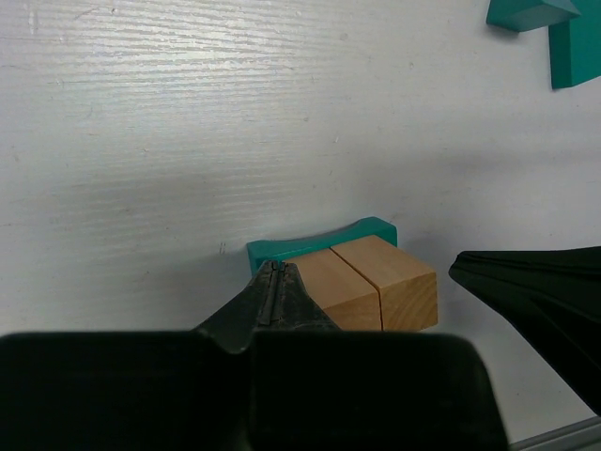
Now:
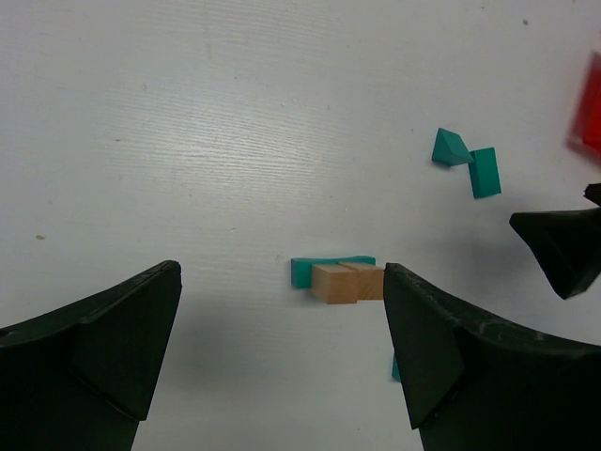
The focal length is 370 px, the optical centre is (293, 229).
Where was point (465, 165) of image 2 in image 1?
[543, 30]
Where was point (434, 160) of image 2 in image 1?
[490, 23]
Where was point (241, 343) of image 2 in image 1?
hidden
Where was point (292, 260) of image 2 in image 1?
[249, 249]
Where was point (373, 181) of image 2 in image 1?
[382, 79]
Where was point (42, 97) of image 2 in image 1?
out of view
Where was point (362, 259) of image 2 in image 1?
[374, 232]
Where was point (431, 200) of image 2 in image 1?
[484, 102]
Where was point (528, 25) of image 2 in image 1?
out of view
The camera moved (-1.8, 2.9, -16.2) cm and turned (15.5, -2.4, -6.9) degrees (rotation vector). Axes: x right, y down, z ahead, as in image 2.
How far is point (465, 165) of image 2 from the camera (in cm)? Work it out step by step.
In image 1: (543, 30)
Lens distortion: small
Without the rotation = (543, 30) rotated by (-15.5, 2.4, 6.9) degrees = (558, 170)
Shift in x = 558 − 465 = 93 px
Pixels from centre = 558 − 293 = 265 px
Depth = (focal length × move right − pixels from centre × move ahead) ÷ shift = (370 × (-1.8) − 265 × (-16.2)) ÷ 93 = (-666 − (-4293)) ÷ 93 = 3627 ÷ 93 = 39.0 cm
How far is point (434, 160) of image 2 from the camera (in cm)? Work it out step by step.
In image 1: (490, 23)
Lens distortion: small
Without the rotation = (490, 23) rotated by (-15.5, 2.4, 6.9) degrees = (506, 159)
Shift in x = 506 − 434 = 72 px
Pixels from centre = 506 − 293 = 213 px
Depth = (focal length × move right − pixels from centre × move ahead) ÷ shift = (370 × (-1.8) − 213 × (-16.2)) ÷ 72 = (-666 − (-3450.6)) ÷ 72 = 2784.6 ÷ 72 = 38.7 cm
